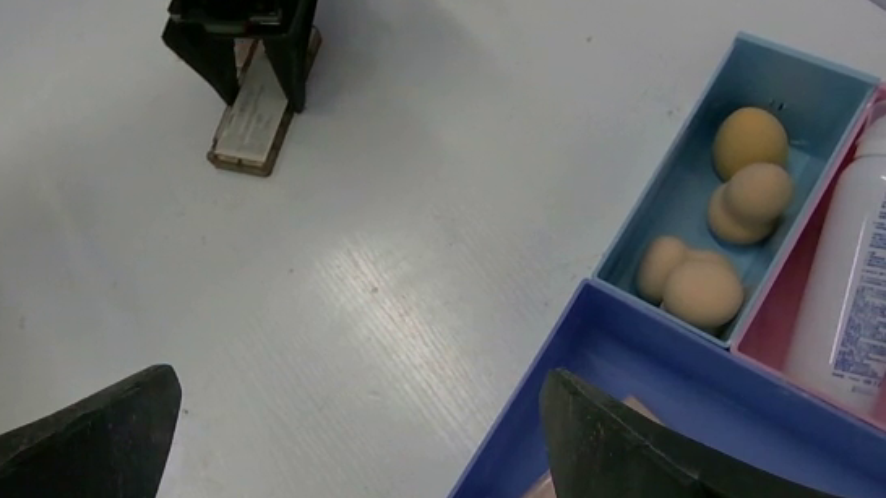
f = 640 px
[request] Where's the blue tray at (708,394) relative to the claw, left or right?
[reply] Right, that's it.
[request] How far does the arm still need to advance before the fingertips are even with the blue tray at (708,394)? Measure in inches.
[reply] About 4.5 inches.
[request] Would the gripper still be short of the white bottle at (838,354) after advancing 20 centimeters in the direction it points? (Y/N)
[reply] N
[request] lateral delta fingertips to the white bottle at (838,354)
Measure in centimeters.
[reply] Best guess: 23.0 centimeters to the right.
